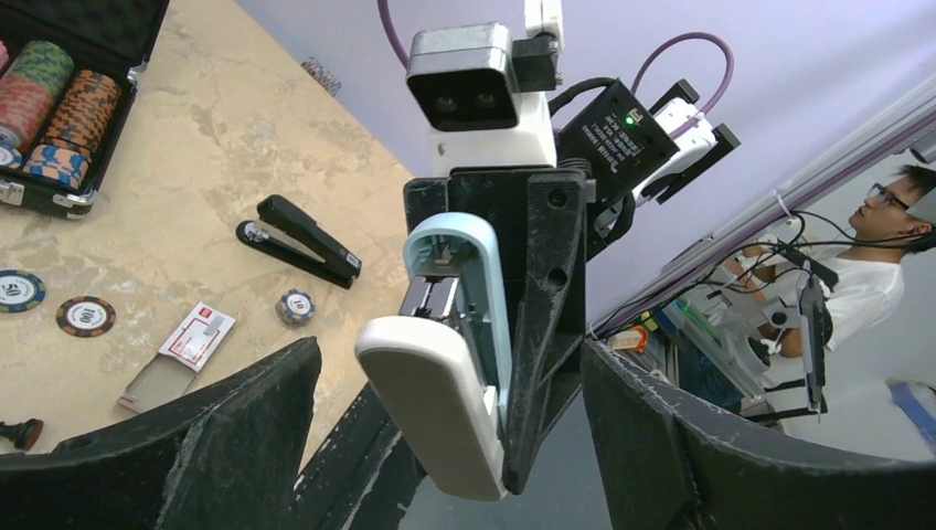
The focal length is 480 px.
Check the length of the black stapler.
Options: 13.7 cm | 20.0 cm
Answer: 13.7 cm
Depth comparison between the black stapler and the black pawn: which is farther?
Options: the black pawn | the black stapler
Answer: the black stapler
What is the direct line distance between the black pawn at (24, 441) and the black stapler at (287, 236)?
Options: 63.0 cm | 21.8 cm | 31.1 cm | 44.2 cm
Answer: 31.1 cm
